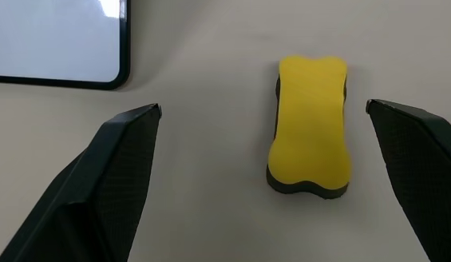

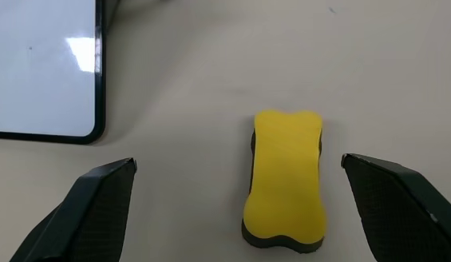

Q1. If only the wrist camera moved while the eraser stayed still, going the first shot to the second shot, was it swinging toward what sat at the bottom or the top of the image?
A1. the top

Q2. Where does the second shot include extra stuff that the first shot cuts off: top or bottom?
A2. top

